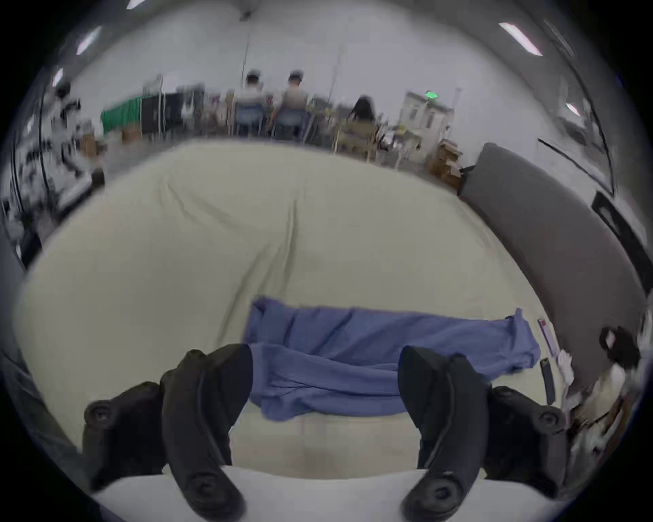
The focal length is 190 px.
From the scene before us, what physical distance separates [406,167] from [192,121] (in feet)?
15.934

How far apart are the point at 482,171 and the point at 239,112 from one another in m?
3.242

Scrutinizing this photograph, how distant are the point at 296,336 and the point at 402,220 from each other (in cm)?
50.7

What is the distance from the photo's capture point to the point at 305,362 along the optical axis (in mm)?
210

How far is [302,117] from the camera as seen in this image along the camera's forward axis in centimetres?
231.9

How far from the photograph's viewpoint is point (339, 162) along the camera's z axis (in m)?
0.924

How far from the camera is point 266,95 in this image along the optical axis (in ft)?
7.026

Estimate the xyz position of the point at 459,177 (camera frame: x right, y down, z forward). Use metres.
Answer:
(3.476, -2.228, 3.988)

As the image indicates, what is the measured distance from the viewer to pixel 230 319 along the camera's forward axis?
0.795ft

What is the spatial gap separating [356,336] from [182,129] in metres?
6.088

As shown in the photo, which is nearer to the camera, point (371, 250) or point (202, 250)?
point (202, 250)

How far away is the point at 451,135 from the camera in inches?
177.72

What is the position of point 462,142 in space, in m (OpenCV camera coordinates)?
(4.511, -3.982, 4.555)

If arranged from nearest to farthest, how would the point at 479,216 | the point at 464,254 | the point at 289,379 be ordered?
1. the point at 289,379
2. the point at 464,254
3. the point at 479,216

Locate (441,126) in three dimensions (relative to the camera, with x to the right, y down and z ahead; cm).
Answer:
(362.3, -426.9, 441.1)

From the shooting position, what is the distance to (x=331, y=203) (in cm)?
55.2

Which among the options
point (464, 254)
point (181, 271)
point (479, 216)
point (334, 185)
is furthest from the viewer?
point (479, 216)

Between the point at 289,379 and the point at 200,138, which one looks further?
the point at 200,138

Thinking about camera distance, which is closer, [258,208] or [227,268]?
[227,268]

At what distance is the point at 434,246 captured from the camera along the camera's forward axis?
529 mm

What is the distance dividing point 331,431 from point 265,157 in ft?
3.088

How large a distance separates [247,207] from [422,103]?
6568 mm

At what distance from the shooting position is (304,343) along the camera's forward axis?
0.772ft
